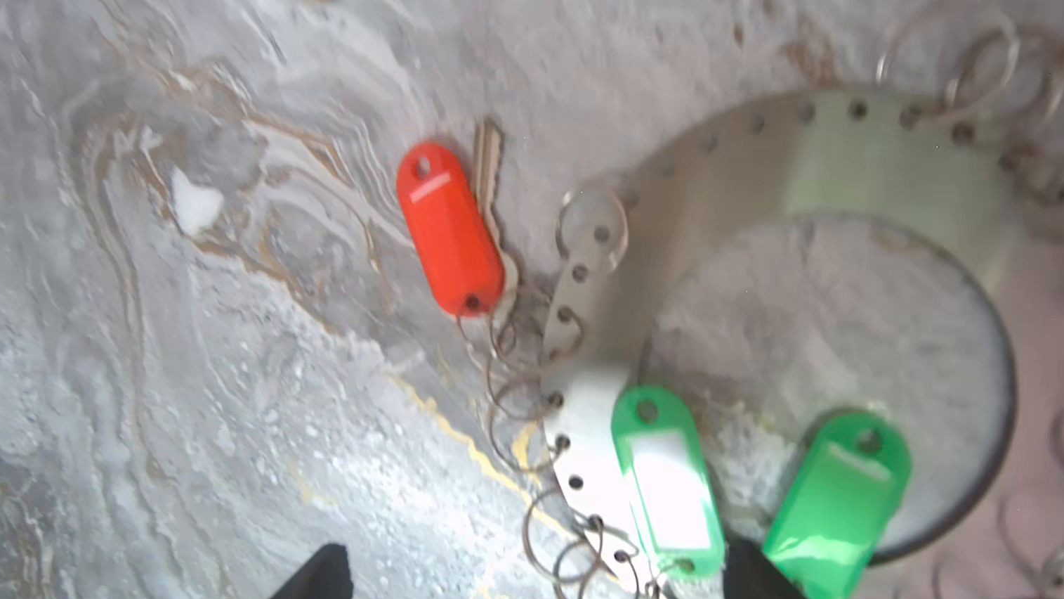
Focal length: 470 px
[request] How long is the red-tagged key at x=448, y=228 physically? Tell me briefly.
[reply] 5.0 centimetres end to end.
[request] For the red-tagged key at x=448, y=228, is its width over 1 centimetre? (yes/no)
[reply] Yes.
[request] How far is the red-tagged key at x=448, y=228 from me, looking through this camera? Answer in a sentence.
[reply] It's roughly 13.4 centimetres from the lens.
